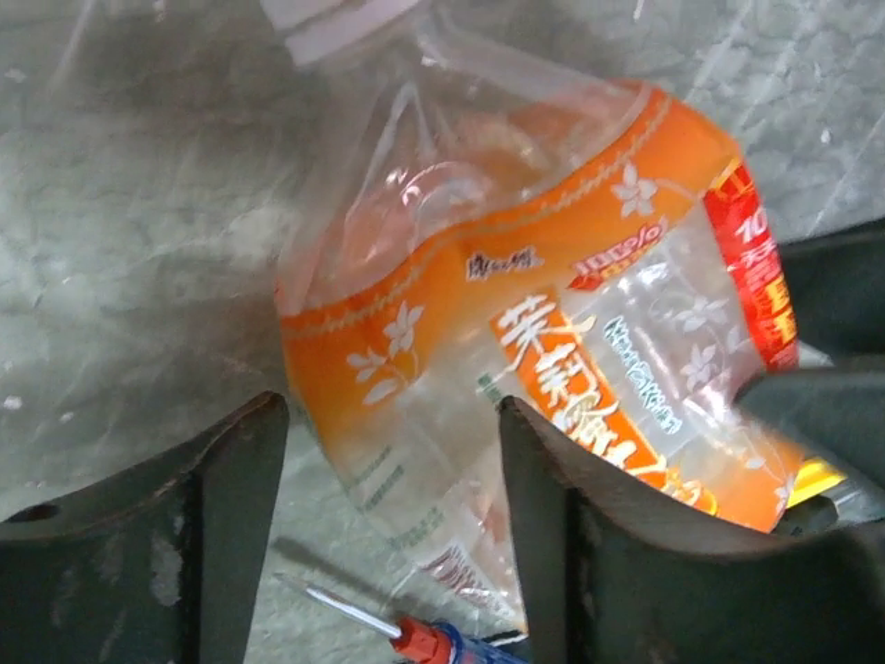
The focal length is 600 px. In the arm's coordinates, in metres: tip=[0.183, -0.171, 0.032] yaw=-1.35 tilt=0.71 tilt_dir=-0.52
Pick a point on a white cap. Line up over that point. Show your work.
White cap: pixel (342, 26)
Where the gripper would land: (391, 405)
Offset right in the picture ≈ 0.000 m
Offset up in the picture ≈ 0.087 m
Picture right, in the arm's axes = (cos(yaw), sin(yaw)) = (cos(-1.35), sin(-1.35)) = (0.219, -0.976)
Picture up, in the arm's axes = (-sin(yaw), cos(yaw)) = (0.976, 0.219)
Move = offset right × picture right + offset up × picture up = 0.000 × (0.219, -0.976) + 0.087 × (0.976, 0.219) = (0.085, 0.019) m
Target = tip + move = (0.183, -0.171) + (0.085, 0.019) = (0.268, -0.152) m
Distance to move = √(0.085² + 0.019²) = 0.087 m
Lined up already (within 0.02 m)? 0.087 ≥ 0.02, so no
